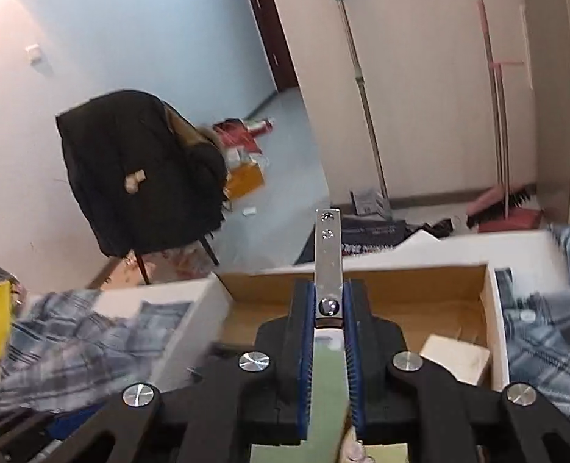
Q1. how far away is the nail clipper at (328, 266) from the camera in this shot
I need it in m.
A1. 0.13 m

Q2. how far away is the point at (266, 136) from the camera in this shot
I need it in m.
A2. 3.12 m

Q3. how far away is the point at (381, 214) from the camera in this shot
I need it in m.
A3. 1.64 m

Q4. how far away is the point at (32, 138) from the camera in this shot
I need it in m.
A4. 1.55 m

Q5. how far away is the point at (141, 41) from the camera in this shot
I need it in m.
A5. 2.26 m

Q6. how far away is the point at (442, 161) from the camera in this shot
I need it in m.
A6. 1.45 m

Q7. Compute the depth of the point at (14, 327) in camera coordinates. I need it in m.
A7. 0.40 m

